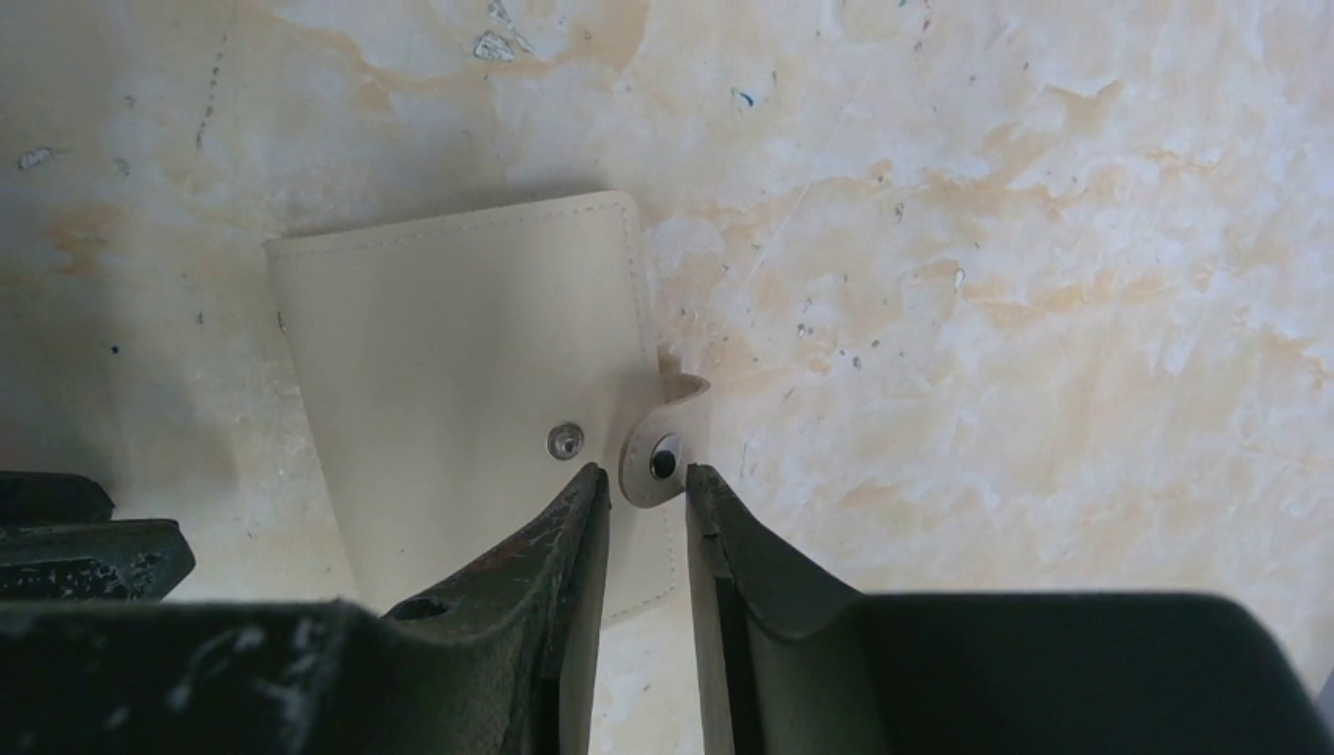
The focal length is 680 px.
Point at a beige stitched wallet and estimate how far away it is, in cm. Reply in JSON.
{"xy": [469, 326], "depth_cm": 14.0}
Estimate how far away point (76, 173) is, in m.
0.126
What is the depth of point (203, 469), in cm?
14.7
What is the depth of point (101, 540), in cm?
11.5
